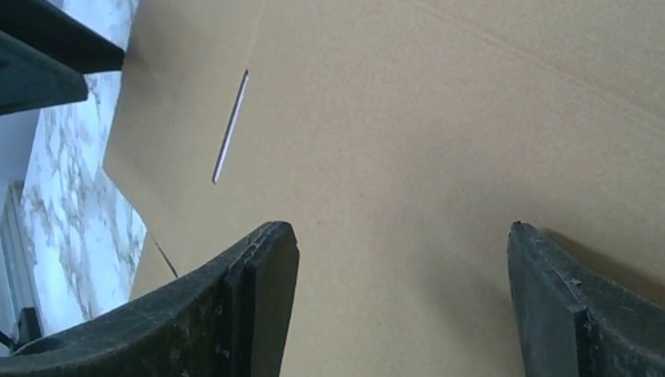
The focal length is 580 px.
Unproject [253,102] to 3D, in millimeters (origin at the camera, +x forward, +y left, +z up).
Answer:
(272, 35, 40)

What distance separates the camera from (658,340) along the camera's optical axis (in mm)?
68

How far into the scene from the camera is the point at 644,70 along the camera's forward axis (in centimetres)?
12.4

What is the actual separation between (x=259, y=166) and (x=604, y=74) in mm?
165

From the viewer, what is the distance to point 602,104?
13.3 centimetres

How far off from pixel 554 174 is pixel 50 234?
0.534m

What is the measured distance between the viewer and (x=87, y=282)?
1.532 feet

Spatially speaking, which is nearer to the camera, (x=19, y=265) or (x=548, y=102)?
(x=548, y=102)

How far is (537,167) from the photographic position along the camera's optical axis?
0.147 m

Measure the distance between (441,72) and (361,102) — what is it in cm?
4.0

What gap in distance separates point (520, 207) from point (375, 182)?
6.1 centimetres

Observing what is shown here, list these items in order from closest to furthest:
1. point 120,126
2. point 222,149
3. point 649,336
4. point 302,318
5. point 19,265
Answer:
1. point 649,336
2. point 302,318
3. point 222,149
4. point 120,126
5. point 19,265

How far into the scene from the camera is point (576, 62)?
0.139 metres

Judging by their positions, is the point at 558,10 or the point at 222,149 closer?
the point at 558,10

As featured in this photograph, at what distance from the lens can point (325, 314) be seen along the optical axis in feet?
0.723

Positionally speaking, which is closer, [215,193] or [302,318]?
[302,318]

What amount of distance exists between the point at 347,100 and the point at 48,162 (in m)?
0.465

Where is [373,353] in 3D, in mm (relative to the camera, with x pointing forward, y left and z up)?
(198, -14, -55)

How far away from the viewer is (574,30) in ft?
0.457

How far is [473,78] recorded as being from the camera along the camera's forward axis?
6.57 inches

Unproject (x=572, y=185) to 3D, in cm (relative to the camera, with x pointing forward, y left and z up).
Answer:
(13.9, -6.0, 0.1)

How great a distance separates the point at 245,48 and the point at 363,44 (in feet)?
0.293

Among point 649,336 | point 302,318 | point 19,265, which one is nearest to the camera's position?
point 649,336
